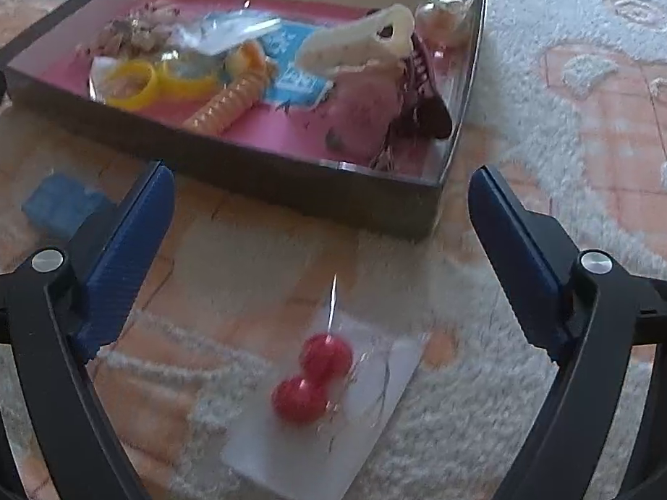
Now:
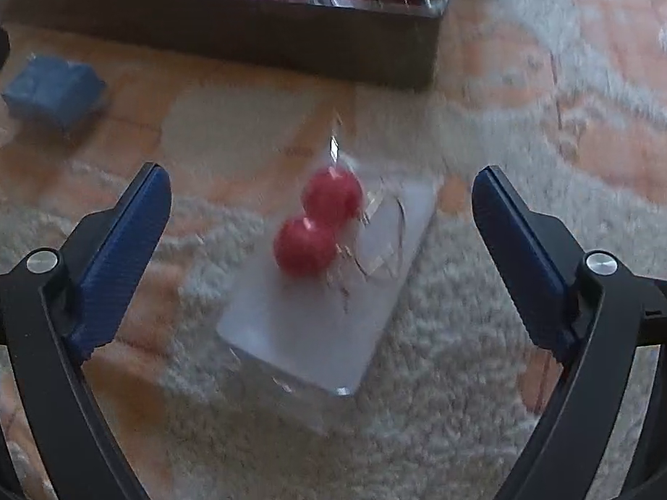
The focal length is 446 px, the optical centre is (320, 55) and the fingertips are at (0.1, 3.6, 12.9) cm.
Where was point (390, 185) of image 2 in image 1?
[380, 347]
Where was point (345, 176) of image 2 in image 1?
[339, 343]
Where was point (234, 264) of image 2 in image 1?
[238, 400]
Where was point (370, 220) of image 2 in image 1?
[358, 379]
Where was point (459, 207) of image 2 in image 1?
[442, 360]
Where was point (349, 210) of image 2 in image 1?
[340, 373]
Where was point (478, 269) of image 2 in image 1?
[451, 417]
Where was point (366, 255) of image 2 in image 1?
[352, 407]
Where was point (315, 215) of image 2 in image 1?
[310, 376]
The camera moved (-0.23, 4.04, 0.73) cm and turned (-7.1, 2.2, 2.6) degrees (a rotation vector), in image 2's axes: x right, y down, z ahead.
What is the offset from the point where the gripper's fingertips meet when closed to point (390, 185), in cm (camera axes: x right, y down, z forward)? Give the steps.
Match in image 1: (380, 347)
Lens distortion: too large to triangulate
Depth by eye ≈ 13.4 cm
Right of the camera ≈ 2.2 cm
Down from the camera ≈ 4.1 cm
Offset = (right, down, depth) − fingertips = (2.2, 4.1, 13.4) − (0.1, 3.6, 12.9) = (2.1, 0.5, 0.5) cm
If I closed now, would that point be between the fingertips? maybe
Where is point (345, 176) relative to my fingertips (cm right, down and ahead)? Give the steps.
Match in image 1: (339, 343)
Lens distortion: too large to triangulate
Depth by eye ≈ 12.0 cm
Right of the camera = (x − centre x) × depth / focal length = (345 − 320) × 12.0 / 446 = 0.7 cm
Down from the camera = (y − centre y) × depth / focal length = (176 − 55) × 12.0 / 446 = 3.3 cm
Offset = (right, down, depth) − fingertips = (0.7, 3.3, 12.0) − (0.1, 3.6, 12.9) = (0.6, -0.3, -0.9) cm
If I closed now, would that point be between the fingertips? yes
